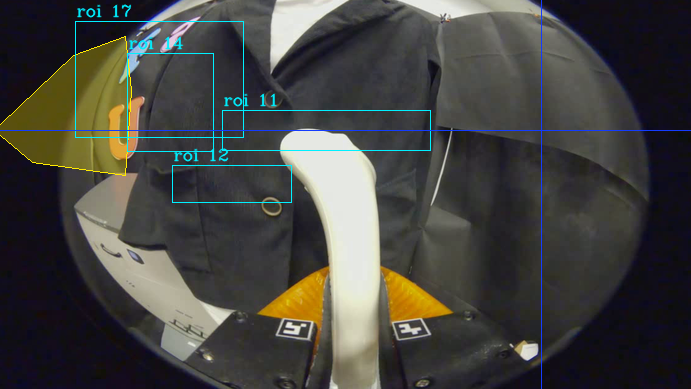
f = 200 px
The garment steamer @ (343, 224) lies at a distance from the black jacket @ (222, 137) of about 16cm.
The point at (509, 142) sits 47cm from the camera.
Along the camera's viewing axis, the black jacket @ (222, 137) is 17cm out.
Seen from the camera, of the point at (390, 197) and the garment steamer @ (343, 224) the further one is the point at (390, 197).
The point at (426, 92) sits 23cm from the camera.
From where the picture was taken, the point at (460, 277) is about 69cm away.
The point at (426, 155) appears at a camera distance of 27cm.
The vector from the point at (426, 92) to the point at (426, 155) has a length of 11cm.
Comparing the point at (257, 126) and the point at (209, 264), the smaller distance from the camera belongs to the point at (257, 126).
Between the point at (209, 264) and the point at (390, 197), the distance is 27cm.
